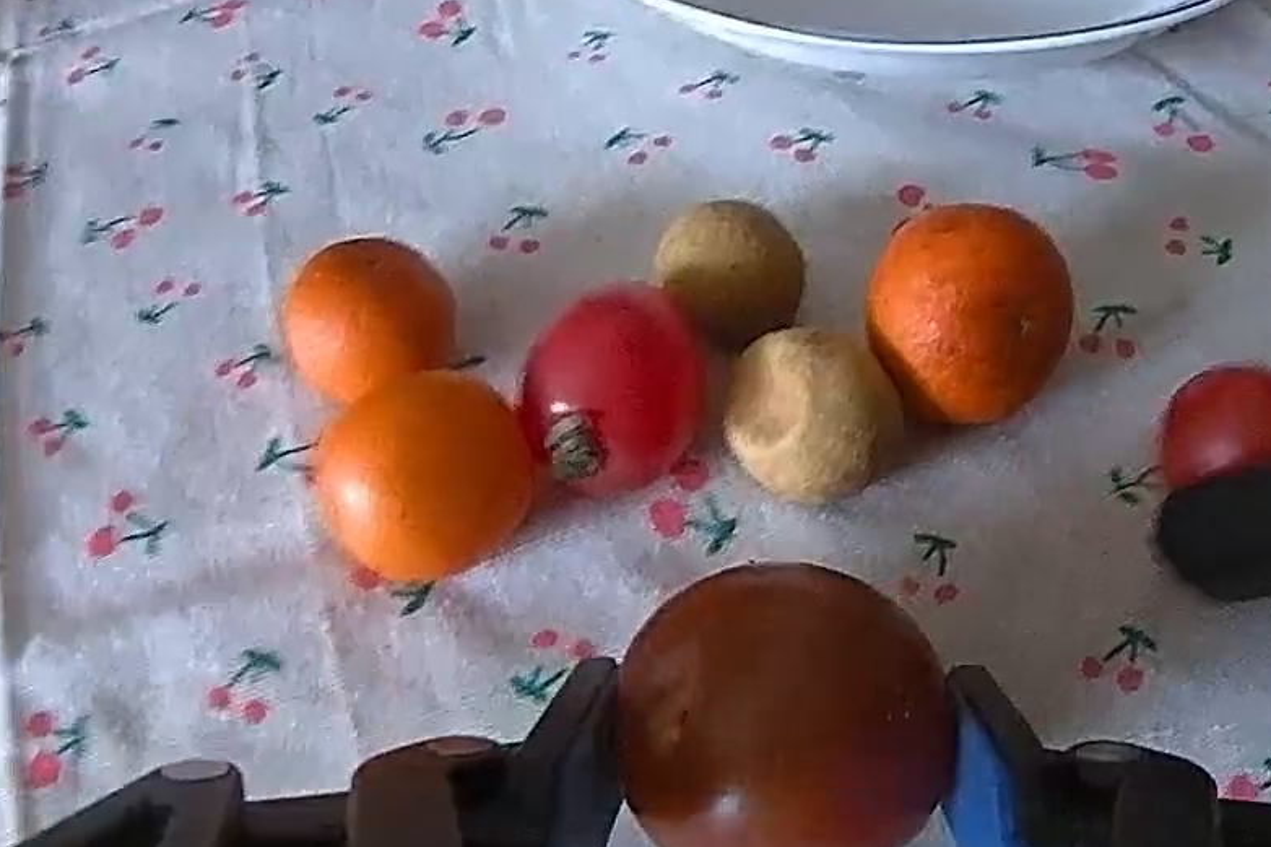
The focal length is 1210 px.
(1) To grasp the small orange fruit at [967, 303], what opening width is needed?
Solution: 0.033 m
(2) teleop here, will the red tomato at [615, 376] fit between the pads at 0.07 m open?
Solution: yes
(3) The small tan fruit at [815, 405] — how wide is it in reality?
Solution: 0.027 m
